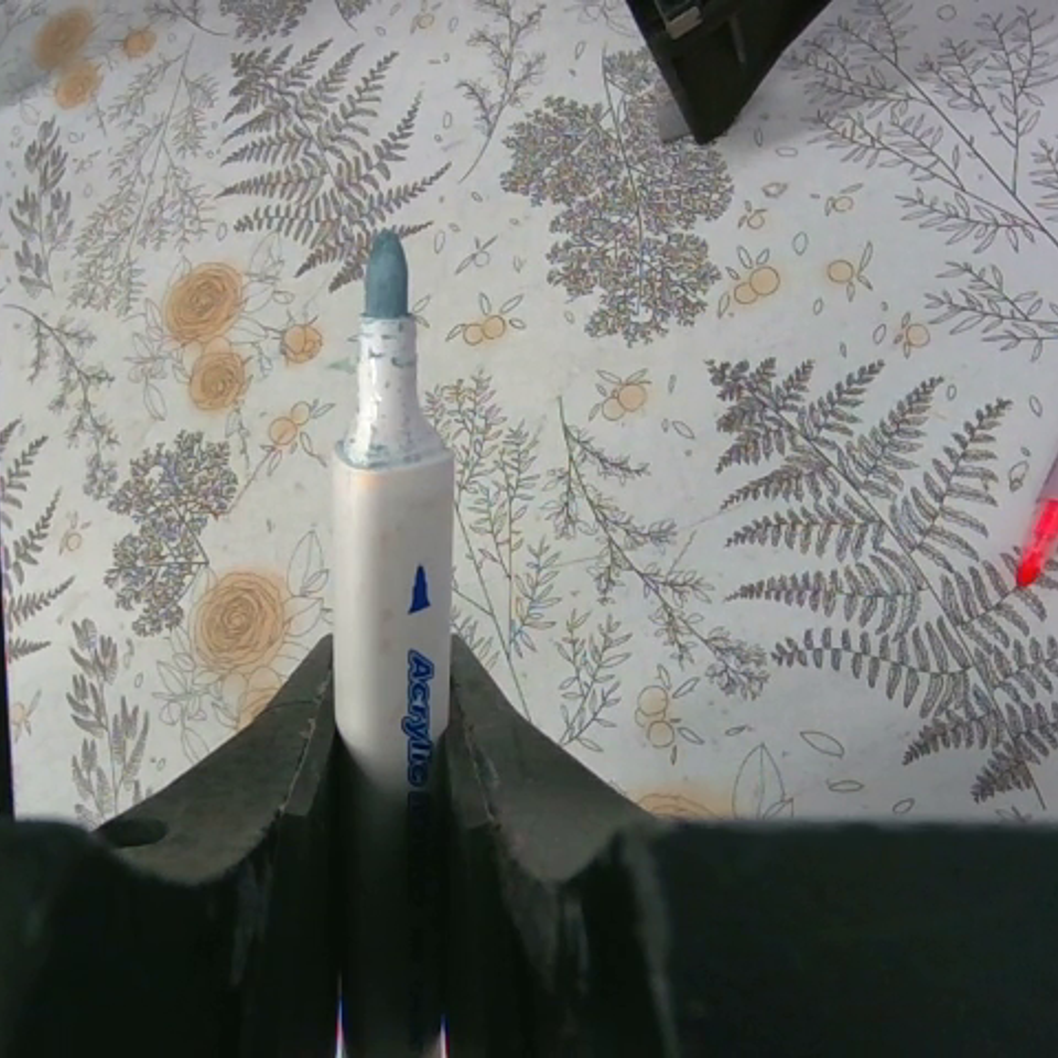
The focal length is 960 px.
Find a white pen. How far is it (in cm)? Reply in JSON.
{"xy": [391, 578], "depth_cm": 9.4}
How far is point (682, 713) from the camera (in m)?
0.293
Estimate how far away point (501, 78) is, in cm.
39.5
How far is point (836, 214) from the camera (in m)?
0.325
